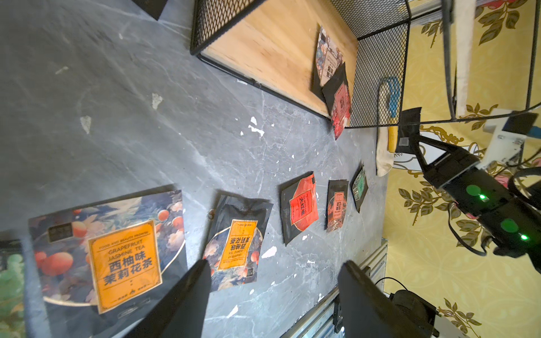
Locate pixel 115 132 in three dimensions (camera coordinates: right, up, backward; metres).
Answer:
(-0.106, 0.020, -0.127)

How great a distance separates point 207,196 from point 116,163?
7.3cm

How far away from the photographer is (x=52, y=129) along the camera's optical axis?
0.108 metres

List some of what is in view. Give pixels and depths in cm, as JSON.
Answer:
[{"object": "red-patterned tea bag", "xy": [341, 105], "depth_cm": 30.8}]

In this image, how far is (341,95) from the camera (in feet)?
0.989

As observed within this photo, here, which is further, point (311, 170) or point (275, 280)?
point (311, 170)

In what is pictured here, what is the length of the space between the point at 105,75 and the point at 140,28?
0.131 feet

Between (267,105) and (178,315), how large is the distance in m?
0.194

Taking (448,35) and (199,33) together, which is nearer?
(448,35)

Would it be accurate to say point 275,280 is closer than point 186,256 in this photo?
No

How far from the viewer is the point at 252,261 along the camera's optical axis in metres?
0.224

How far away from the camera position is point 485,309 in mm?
527

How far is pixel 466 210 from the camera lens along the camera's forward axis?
0.278 metres

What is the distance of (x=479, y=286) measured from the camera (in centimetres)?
53.6

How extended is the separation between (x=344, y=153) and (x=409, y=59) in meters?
0.508

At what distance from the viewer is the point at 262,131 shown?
0.719 feet

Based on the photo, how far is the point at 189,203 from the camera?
16.7 cm

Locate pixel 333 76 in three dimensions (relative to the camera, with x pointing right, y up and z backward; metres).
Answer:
(0.093, 0.124, -0.286)
